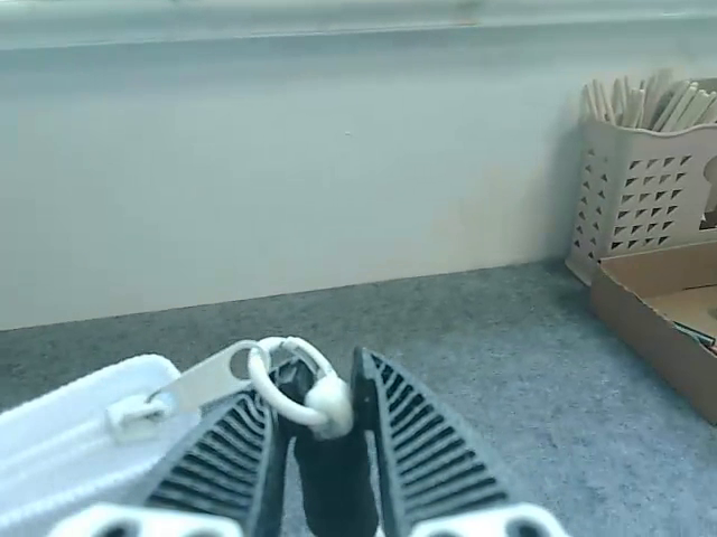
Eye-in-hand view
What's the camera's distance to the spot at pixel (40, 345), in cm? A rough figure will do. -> 59 centimetres
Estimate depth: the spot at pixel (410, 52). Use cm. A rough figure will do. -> 56 centimetres
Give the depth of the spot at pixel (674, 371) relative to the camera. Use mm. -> 478 millimetres
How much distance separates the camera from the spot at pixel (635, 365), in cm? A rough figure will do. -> 51 centimetres
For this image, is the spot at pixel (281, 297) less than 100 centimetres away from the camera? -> Yes
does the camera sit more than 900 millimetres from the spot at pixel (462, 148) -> No
